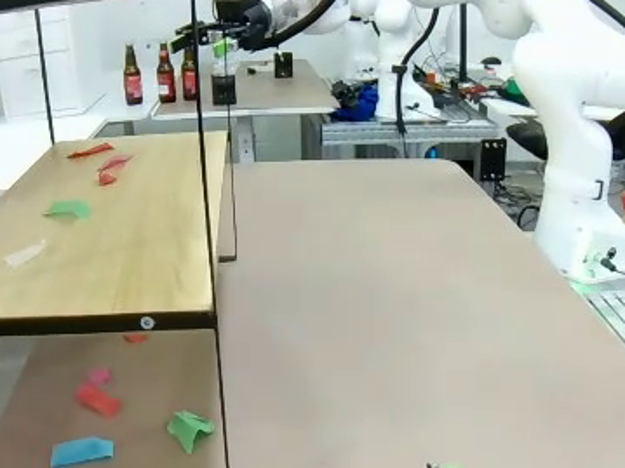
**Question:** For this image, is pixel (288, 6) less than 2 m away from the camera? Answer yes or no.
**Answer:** yes

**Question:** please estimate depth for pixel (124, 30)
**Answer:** ~2.55 m

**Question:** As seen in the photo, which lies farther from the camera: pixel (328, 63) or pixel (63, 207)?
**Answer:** pixel (328, 63)

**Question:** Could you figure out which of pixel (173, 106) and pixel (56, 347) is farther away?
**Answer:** pixel (173, 106)

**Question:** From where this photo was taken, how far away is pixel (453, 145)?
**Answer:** ~2.50 m

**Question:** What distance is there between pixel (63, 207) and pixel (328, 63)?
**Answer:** ~2.93 m

